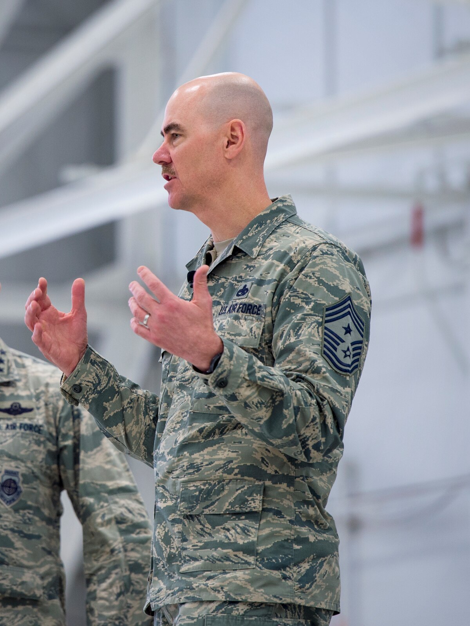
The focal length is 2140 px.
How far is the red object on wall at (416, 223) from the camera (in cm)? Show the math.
Opposite edges: (417, 202), (417, 248)
True size ≈ 29.1 cm
Size in the image = 248 - 202 = 46 px
Depth = focal length · true size / size in the image = 2140 · 29.1 / 46 = 1353.8 cm
